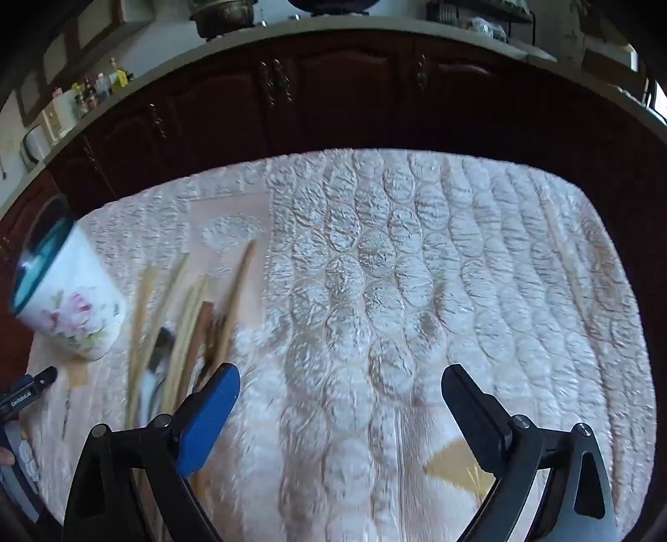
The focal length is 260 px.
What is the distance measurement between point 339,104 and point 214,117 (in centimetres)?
30.4

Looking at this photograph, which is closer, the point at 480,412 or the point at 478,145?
the point at 480,412

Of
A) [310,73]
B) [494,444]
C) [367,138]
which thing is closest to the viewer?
[494,444]

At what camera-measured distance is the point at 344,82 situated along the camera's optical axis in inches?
17.39

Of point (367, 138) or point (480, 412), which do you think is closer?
point (480, 412)

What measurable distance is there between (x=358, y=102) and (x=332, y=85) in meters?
0.076

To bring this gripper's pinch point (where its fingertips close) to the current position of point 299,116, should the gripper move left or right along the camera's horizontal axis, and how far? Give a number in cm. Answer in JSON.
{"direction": "left", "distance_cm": 8.7}

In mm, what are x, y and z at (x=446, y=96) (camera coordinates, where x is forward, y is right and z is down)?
(460, 277, -494)

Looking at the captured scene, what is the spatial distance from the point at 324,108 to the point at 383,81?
6.23 inches

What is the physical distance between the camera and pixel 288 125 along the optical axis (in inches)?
20.47

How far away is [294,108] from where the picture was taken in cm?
48.7

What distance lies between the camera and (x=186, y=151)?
0.514 metres

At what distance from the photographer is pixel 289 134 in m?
0.540

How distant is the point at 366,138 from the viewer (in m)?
0.560

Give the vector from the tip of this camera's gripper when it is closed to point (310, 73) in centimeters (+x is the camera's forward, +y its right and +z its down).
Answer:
(28.7, -5.8, -52.9)

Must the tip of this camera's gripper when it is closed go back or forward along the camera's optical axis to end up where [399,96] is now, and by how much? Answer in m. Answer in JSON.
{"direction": "forward", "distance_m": 0.340}

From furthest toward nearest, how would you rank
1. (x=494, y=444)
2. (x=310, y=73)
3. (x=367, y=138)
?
(x=367, y=138)
(x=310, y=73)
(x=494, y=444)

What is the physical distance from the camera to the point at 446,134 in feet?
1.794

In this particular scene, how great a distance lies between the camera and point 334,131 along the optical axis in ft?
1.778

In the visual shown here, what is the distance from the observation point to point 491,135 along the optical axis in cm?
53.2

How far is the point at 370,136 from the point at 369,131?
0.013m

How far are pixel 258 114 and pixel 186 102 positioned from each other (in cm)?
19.4

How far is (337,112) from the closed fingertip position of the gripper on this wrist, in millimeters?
598

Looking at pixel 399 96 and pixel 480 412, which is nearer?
pixel 480 412

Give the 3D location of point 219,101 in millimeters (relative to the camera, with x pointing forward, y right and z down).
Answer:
(439, -279, -456)

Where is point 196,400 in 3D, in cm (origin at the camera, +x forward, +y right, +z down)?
(7.9, -5.1, 3.9)

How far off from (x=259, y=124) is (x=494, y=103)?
63.1 centimetres
